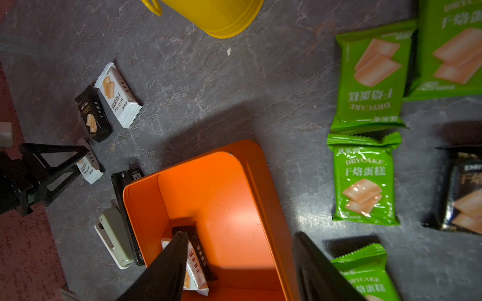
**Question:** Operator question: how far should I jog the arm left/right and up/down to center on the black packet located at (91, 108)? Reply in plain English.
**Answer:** Shift 259 mm to the left and 13 mm up.

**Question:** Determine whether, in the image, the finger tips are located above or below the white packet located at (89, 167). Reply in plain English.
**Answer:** The finger tips appear below the white packet located at (89, 167) in the image.

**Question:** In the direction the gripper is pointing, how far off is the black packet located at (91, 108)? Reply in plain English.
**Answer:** Still 228 mm.

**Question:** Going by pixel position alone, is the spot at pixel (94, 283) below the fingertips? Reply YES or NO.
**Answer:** YES.

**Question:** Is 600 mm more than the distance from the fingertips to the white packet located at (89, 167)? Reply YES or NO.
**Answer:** YES.

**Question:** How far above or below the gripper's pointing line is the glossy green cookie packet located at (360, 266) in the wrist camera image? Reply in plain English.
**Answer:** Shift 80 mm down to line up.

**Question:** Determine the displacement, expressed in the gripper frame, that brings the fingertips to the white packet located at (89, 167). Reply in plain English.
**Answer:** The hand-frame displacement from the fingertips to the white packet located at (89, 167) is 292 mm to the left, 93 mm down and 213 mm forward.

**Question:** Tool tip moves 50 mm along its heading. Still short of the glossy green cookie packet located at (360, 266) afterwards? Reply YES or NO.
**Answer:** NO.

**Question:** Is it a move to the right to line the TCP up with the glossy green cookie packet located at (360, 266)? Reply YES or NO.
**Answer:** YES.

